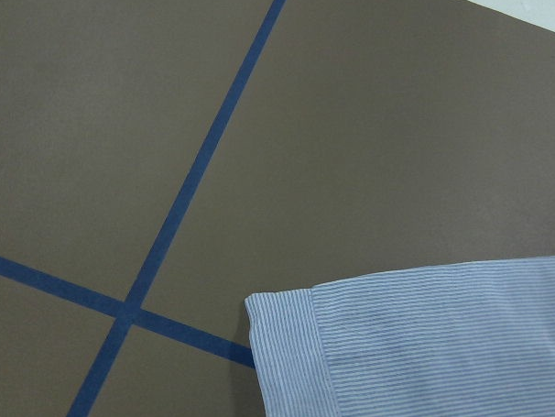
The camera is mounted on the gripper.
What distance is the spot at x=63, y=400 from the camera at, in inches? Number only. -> 8.7
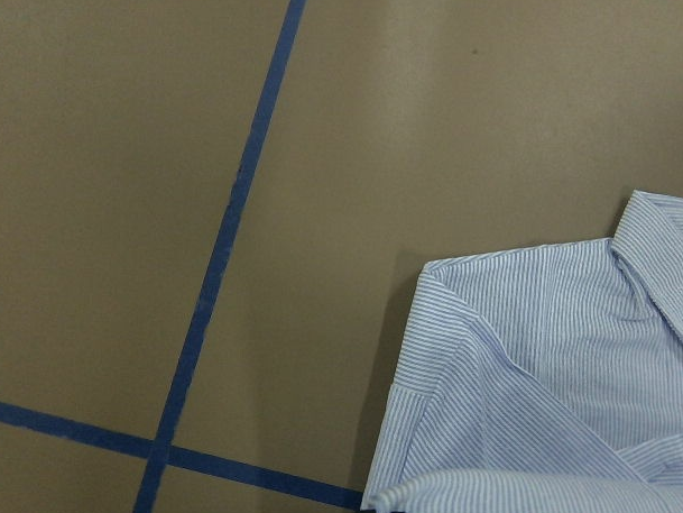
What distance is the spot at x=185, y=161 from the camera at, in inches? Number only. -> 12.2
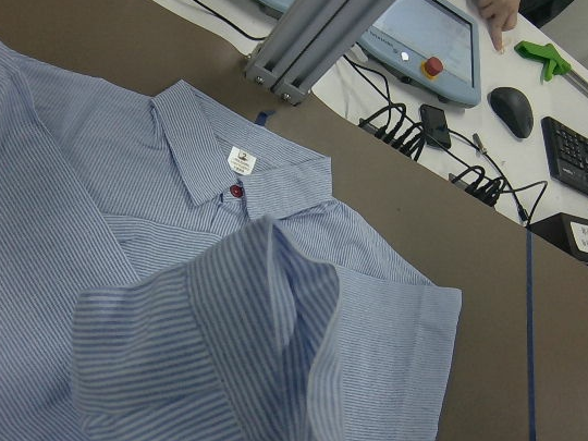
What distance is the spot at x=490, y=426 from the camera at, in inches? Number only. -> 20.4
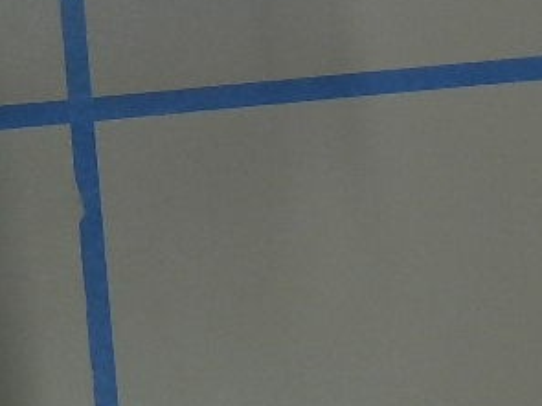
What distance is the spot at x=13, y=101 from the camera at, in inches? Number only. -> 13.4
